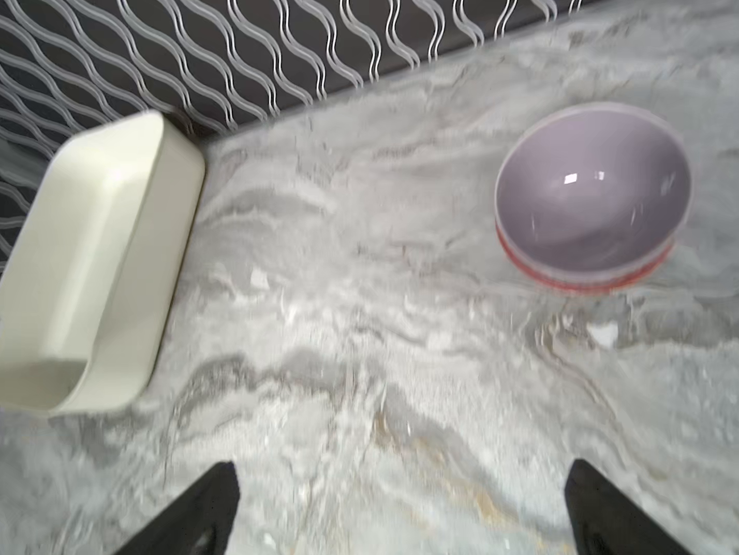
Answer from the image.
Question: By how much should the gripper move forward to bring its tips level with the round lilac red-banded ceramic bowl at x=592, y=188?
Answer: approximately 21.1 cm

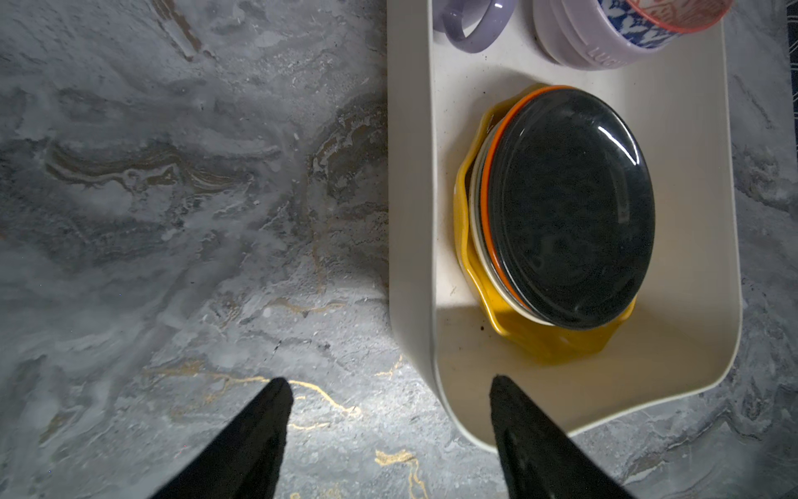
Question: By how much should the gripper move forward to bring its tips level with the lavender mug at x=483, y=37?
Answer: approximately 12.4 cm

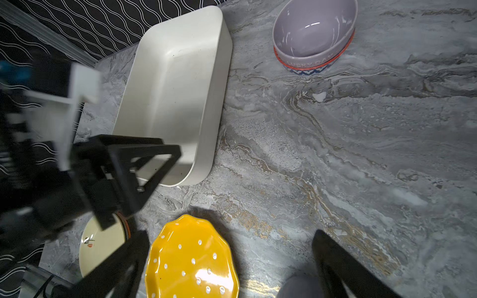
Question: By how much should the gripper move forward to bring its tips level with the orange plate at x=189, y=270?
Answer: approximately 11.6 cm

